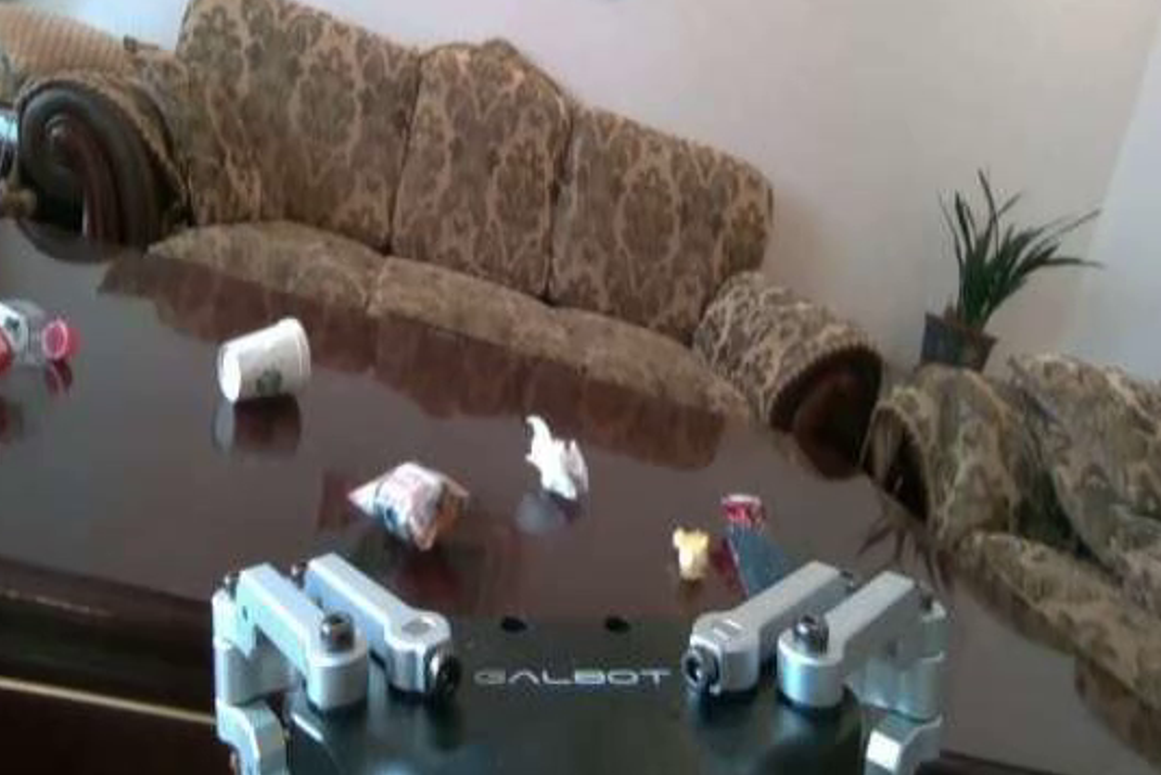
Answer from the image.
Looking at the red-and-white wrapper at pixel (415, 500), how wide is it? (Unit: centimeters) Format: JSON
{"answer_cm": 8.6}

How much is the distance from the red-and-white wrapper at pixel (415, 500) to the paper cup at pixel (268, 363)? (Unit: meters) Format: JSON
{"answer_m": 0.293}

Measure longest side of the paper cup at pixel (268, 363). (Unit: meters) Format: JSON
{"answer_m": 0.110}

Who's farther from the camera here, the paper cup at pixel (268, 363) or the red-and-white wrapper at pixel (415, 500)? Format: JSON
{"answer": "paper cup"}

